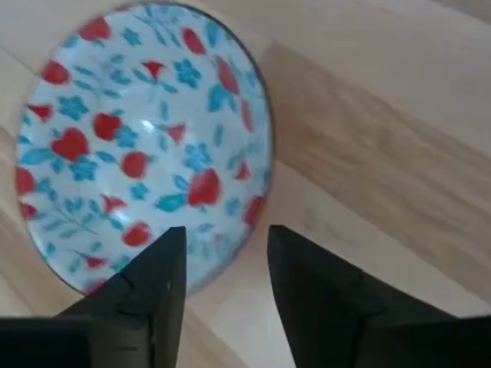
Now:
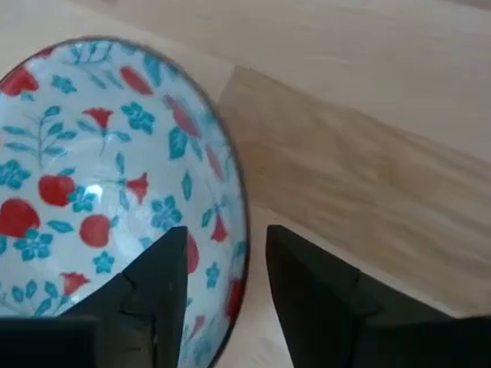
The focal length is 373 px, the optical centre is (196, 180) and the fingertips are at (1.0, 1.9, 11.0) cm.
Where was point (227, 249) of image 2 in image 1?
[248, 187]
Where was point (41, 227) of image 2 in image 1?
[91, 156]
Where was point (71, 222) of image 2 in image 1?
[115, 155]
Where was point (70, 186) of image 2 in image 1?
[118, 125]
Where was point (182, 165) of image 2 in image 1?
[218, 117]
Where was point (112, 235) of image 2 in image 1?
[149, 170]
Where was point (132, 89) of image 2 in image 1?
[187, 48]
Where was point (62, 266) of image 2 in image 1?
[104, 189]
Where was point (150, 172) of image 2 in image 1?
[189, 121]
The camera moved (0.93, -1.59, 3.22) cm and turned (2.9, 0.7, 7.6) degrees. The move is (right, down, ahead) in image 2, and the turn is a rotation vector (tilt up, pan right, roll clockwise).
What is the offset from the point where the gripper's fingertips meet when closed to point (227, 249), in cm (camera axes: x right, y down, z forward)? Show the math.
In image 1: (248, 187)
Lens distortion: small
Corrected for the turn = (248, 187) rotated by (-2.9, -0.7, -7.6) degrees = (245, 199)
Shift in y = 199 - 249 = -50 px
Pixels from centre = 199 - 180 = 19 px
Depth = (focal length * move down - pixels from centre * move ahead) / shift = (373 * (-1.59) - 19 * 3.22) / (-50) = (-593.07 - 61.18) / (-50) = -654.25 / (-50) = 13.1 cm
Right of the camera = (x - centre x) * depth / focal length = (227 - 196) * 13.1 / 373 = 1.1 cm
Down from the camera = (y - centre y) * depth / focal length = (249 - 180) * 13.1 / 373 = 2.4 cm
Offset = (right, down, depth) - fingertips = (1.1, 2.4, 13.1) - (1.0, 1.9, 11.0) = (0.1, 0.5, 2.1) cm
Would the fingertips close on that exact spot? no
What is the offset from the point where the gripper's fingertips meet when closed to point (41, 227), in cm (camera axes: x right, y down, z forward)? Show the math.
In image 1: (91, 156)
Lens distortion: small
Corrected for the turn = (91, 156) rotated by (-2.9, -0.7, -7.6) degrees = (85, 189)
Shift in x = 85 - 41 = 44 px
Pixels from centre = 85 - 196 = -111 px
Depth = (focal length * move right - pixels from centre * move ahead) / shift = (373 * 0.93 - (-111) * 3.22) / 44 = (346.89 - (-357.42)) / 44 = 704.31 / 44 = 16.0 cm
Right of the camera = (x - centre x) * depth / focal length = (41 - 196) * 16.0 / 373 = -6.6 cm
Down from the camera = (y - centre y) * depth / focal length = (227 - 180) * 16.0 / 373 = 2.0 cm
Offset = (right, down, depth) - fingertips = (-6.6, 2.0, 16.0) - (1.0, 1.9, 11.0) = (-7.6, 0.1, 5.0) cm
Would the fingertips close on that exact spot? no
